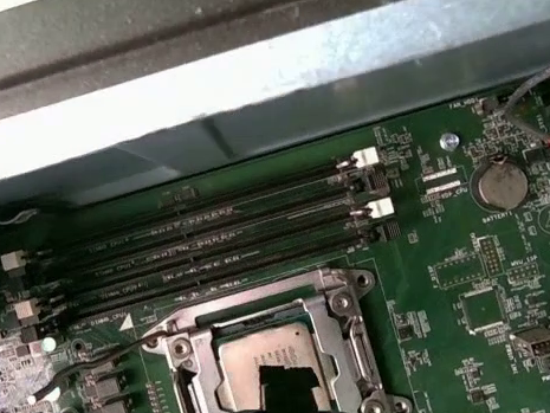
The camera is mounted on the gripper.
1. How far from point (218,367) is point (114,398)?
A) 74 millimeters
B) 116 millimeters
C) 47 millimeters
C) 47 millimeters
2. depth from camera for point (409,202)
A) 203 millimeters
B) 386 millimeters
A) 203 millimeters
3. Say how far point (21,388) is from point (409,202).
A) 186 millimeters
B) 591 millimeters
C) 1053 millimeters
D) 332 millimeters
A) 186 millimeters
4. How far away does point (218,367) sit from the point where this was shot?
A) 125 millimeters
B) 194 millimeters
B) 194 millimeters
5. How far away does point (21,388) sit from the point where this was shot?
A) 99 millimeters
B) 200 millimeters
B) 200 millimeters
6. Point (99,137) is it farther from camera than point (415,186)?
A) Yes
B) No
B) No
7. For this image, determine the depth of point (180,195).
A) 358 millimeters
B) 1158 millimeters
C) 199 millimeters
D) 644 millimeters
C) 199 millimeters
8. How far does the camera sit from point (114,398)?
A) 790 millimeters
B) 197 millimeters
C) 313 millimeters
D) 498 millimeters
B) 197 millimeters
